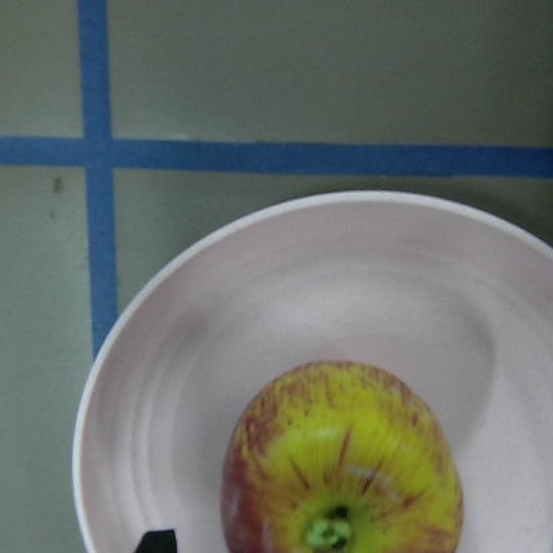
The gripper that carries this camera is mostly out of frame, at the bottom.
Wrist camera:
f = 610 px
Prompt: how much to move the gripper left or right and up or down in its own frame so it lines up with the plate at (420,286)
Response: right by 1.0 in; up by 2.5 in

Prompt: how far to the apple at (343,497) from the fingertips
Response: 0.5 in

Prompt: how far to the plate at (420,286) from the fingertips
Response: 3.5 in

